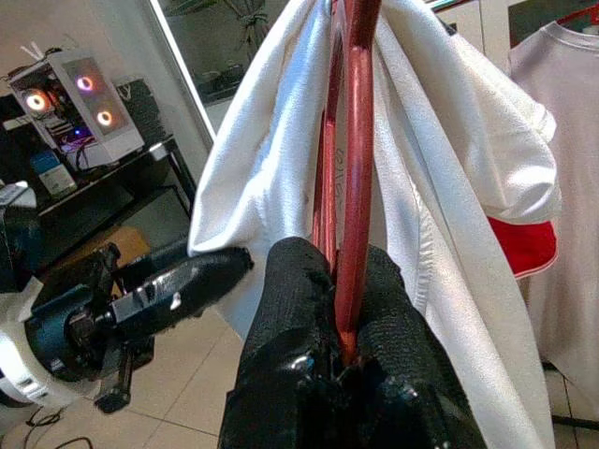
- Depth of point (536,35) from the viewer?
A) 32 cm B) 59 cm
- B)
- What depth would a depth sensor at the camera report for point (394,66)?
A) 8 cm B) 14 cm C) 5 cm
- B)
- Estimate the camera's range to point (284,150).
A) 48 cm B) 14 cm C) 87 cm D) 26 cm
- B)
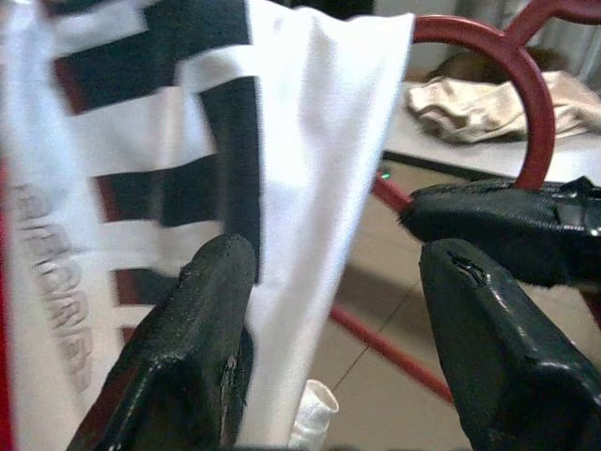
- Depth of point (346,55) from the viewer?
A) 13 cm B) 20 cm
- A)
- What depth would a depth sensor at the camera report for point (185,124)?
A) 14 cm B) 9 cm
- A)
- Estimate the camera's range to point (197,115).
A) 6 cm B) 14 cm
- B)
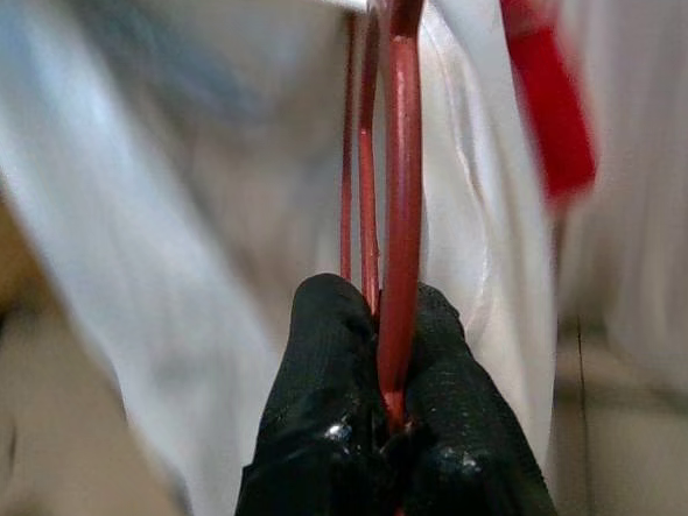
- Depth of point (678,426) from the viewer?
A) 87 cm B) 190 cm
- A)
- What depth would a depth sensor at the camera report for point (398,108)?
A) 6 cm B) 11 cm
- A)
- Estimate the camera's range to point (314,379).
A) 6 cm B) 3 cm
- A)
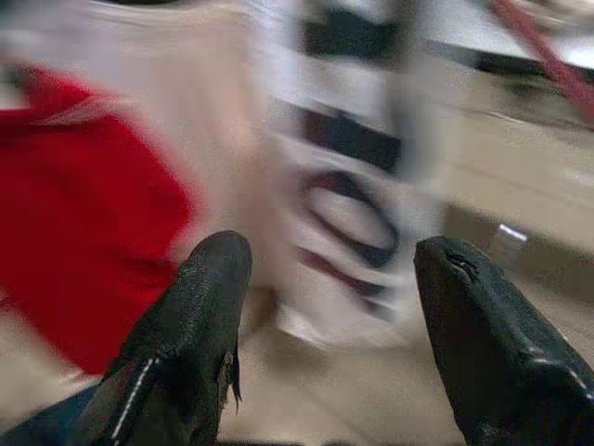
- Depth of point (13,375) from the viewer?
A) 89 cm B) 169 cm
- A)
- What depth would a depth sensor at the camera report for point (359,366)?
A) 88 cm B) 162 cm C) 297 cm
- A)
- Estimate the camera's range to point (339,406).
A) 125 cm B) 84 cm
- B)
